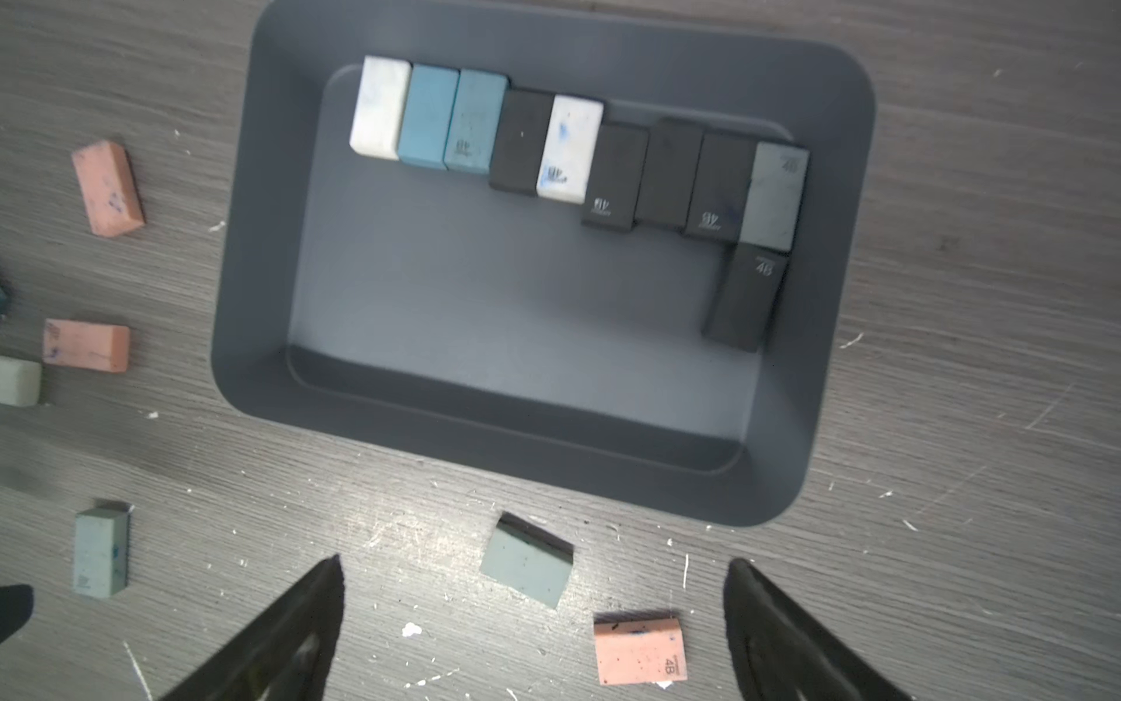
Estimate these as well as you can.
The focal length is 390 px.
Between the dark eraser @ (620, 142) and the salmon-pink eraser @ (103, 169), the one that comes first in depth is the dark eraser.
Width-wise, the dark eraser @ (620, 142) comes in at 0.024 m.
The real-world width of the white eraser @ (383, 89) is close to 0.024 m.
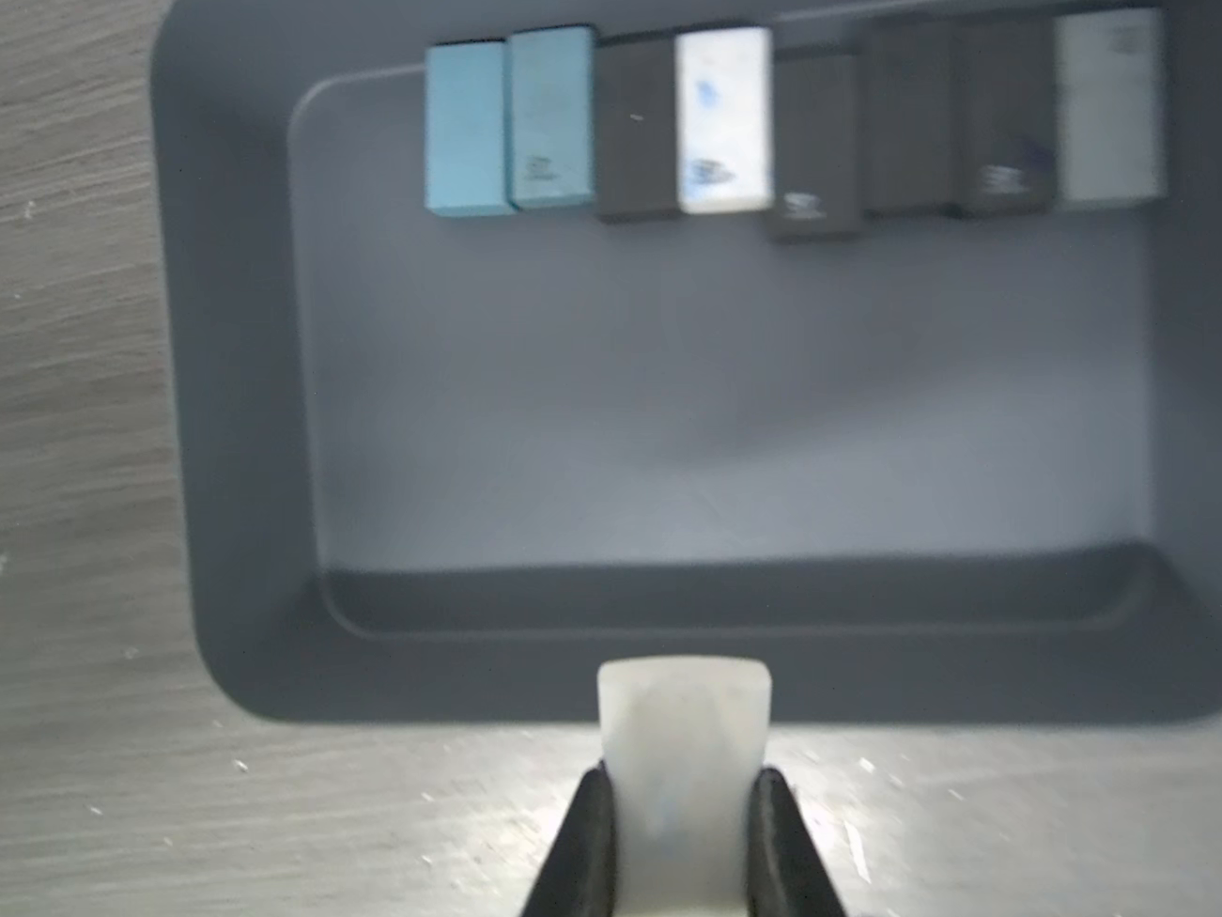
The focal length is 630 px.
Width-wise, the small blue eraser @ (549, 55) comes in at 0.024 m.
